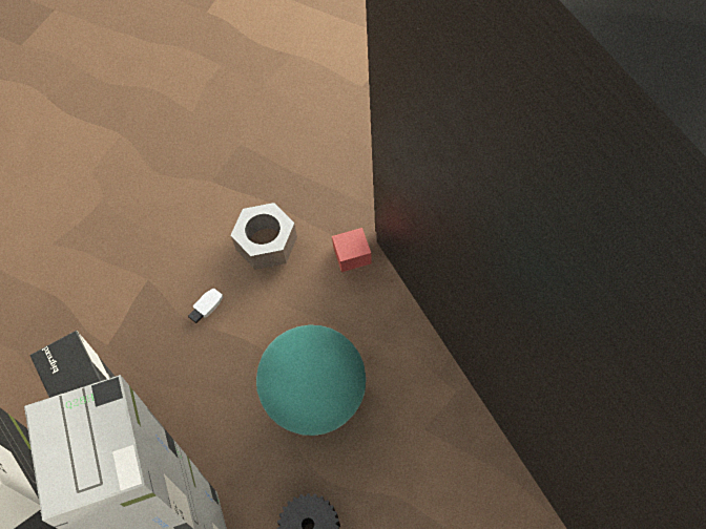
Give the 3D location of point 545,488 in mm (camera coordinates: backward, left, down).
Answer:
(-498, -115, 133)

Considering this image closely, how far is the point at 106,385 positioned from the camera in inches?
13.09

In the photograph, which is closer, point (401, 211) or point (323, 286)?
point (401, 211)

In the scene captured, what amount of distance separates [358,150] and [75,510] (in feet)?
1.248

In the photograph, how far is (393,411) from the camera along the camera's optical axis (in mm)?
536

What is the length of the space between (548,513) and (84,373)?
0.282 metres

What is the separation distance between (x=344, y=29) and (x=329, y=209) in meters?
0.173

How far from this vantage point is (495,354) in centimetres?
46.5

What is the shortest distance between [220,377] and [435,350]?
0.143m

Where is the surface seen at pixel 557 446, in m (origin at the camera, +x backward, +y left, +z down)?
(-0.442, -0.108, 0.096)

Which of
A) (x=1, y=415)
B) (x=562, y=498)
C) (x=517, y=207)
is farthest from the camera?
(x=562, y=498)

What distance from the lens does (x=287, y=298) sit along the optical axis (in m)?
0.577

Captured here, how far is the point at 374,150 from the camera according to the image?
49.4cm

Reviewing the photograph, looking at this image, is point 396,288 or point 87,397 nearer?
point 87,397

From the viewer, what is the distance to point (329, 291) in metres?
0.578

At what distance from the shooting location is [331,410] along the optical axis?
0.486 meters

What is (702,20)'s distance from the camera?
242mm
